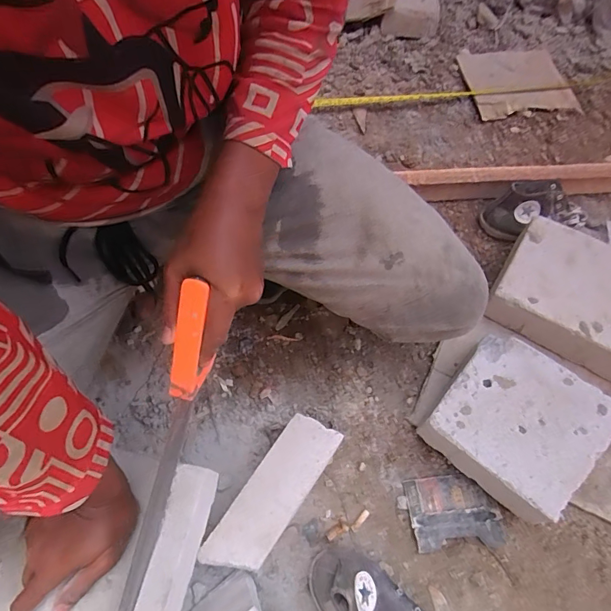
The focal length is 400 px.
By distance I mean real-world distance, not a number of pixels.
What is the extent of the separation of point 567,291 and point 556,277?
27mm

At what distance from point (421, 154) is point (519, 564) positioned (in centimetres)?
79.1

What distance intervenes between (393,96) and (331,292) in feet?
2.42

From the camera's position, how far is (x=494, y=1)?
1.22m

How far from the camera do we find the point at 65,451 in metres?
0.31

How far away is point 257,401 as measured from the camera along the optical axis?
634mm

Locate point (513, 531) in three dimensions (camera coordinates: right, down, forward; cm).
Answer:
(28.4, 30.9, 55.0)

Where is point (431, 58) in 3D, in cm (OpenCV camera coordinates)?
(34.4, -67.6, 110.4)

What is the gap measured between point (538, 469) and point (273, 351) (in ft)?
1.34

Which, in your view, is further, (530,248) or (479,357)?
(530,248)

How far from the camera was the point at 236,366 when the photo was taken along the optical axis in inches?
26.00

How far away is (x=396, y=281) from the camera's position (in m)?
0.48

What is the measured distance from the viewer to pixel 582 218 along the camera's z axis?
75.6cm

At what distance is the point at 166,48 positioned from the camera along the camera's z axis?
248 millimetres

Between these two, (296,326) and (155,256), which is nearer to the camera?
(155,256)

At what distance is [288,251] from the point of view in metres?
0.49

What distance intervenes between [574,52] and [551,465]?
1.15 metres

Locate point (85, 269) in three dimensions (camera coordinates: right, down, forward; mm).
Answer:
(-231, -38, 423)

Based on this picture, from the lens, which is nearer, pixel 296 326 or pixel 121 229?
pixel 121 229

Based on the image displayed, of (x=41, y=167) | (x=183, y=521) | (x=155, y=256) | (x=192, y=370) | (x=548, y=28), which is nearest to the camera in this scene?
(x=41, y=167)

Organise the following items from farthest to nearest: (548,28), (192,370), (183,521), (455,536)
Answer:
(548,28)
(455,536)
(183,521)
(192,370)

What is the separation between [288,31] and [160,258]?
26.9cm

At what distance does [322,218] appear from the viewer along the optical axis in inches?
18.41
